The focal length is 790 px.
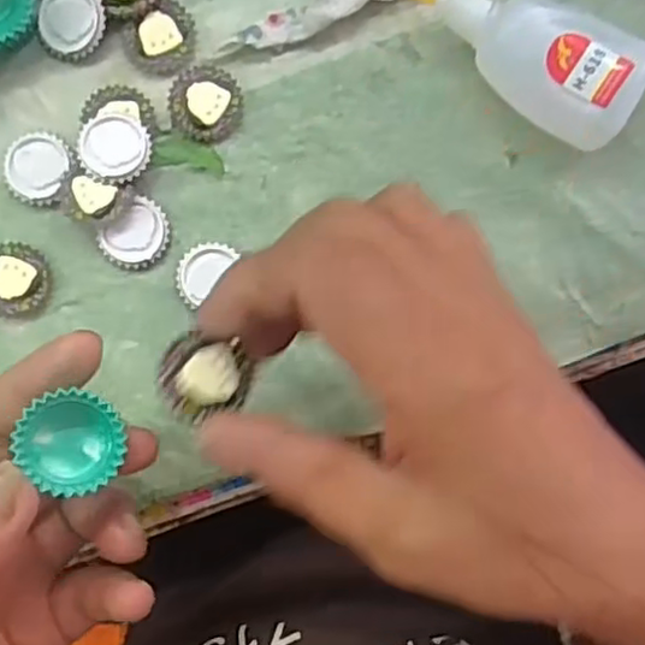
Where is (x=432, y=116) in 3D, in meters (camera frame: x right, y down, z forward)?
(0.044, -0.082, 0.321)

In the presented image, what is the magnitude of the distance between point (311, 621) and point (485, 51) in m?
0.226

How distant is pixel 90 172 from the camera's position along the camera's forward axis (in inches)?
11.76

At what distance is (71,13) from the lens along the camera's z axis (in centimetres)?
30.6

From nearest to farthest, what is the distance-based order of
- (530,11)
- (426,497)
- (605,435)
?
(426,497), (605,435), (530,11)

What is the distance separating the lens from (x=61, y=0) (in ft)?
1.005

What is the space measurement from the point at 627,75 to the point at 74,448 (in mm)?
235

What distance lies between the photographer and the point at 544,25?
296 millimetres

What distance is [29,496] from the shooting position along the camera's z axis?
0.731 feet

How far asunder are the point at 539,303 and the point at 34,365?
0.195 m

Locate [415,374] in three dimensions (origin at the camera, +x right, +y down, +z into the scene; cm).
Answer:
(2.2, 1.2, 18.8)

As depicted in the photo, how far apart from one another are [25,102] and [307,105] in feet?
0.364

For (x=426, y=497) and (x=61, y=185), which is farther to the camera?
(x=61, y=185)

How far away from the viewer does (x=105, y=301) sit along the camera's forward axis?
309mm

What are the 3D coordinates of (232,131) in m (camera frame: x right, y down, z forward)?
(-0.036, -0.076, 0.315)

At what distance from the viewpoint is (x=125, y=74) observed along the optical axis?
31.3cm

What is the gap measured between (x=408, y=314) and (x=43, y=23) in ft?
0.687

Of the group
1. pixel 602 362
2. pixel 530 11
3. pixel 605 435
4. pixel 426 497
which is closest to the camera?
pixel 426 497

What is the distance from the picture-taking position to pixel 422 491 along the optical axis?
200 millimetres

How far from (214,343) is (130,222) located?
93 mm

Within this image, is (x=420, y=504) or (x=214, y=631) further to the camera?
(x=214, y=631)

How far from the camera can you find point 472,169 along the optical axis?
32.2 cm

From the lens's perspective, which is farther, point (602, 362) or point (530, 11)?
point (602, 362)
